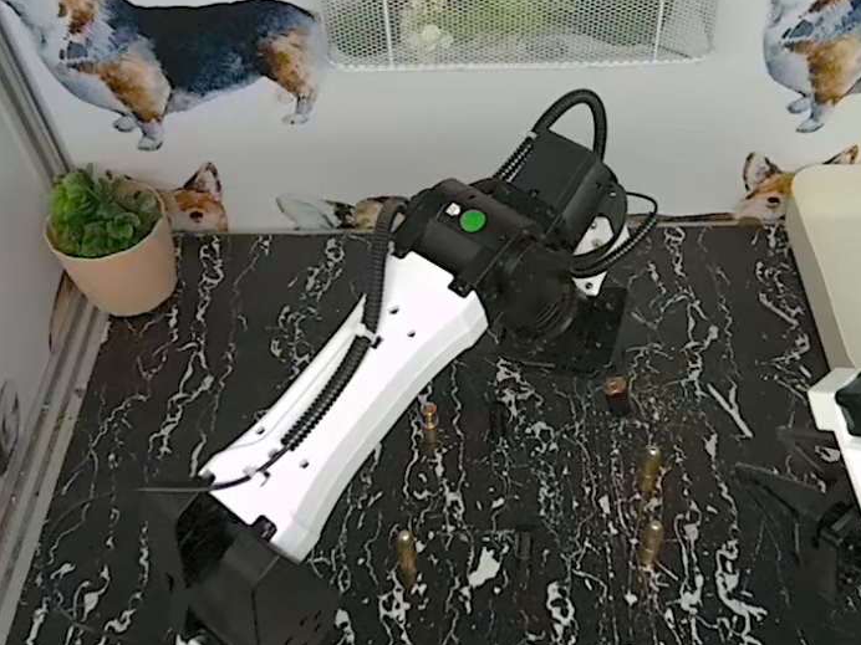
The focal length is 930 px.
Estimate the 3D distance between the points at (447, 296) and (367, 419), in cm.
8.3
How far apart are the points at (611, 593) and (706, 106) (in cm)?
59.1
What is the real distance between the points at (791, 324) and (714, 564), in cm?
33.8
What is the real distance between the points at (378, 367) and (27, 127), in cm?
79.0
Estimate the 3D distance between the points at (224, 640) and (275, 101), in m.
0.746
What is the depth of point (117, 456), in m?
1.022
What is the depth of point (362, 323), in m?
0.522
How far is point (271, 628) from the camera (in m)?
0.507
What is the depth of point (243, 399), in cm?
107.2
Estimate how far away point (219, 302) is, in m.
1.172
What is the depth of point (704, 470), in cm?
100.7
